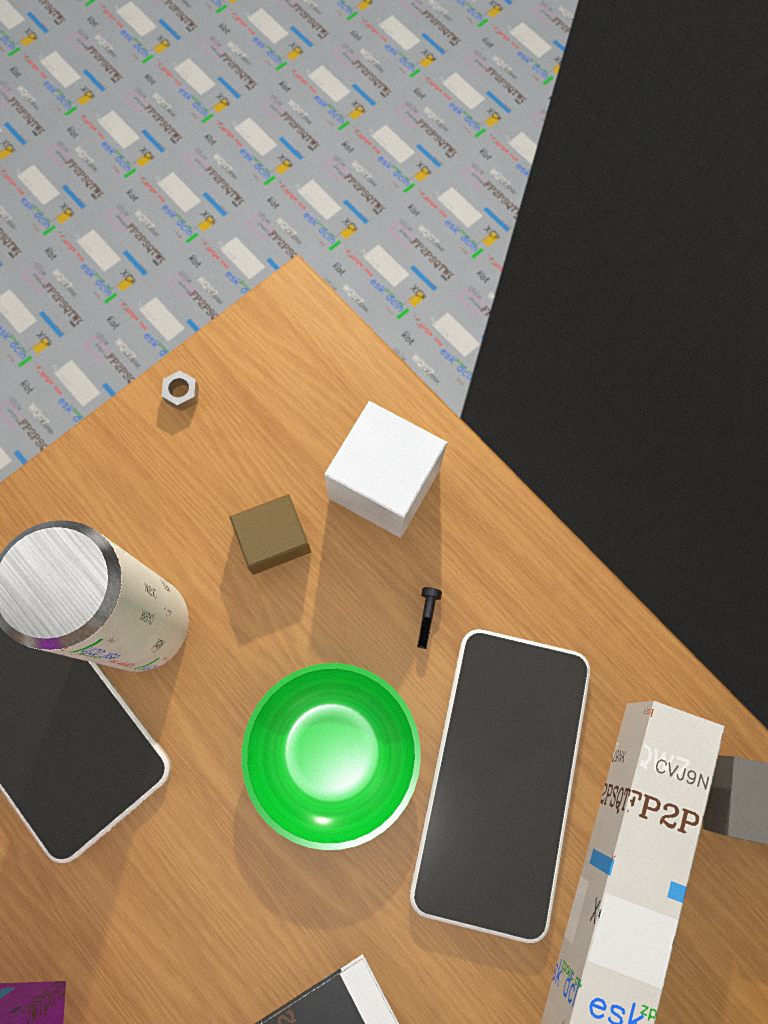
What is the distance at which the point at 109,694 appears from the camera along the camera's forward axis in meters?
0.433

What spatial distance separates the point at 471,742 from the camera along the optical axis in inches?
16.89

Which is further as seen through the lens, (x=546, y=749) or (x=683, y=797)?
(x=546, y=749)

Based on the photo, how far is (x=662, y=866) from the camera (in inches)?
14.96

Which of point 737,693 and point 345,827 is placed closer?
point 345,827

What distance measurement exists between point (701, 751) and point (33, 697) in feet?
1.135

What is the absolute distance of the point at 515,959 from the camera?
1.344 ft

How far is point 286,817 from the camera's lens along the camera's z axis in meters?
0.414

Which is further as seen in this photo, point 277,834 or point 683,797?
point 277,834

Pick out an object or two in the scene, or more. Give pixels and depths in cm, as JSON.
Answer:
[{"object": "block", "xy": [270, 534], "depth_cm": 44.2}, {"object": "nut", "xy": [176, 382], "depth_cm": 48.4}]

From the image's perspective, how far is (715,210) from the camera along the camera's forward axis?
1.888 ft

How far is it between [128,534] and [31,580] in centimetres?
14.4

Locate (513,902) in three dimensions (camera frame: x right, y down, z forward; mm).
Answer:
(66, 198, 409)

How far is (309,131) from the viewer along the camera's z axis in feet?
5.052

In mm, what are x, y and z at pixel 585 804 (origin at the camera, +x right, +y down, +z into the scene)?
(108, 156, 429)

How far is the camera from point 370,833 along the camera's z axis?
16.02 inches

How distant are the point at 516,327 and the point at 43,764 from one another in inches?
27.34

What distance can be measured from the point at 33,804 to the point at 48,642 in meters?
0.151
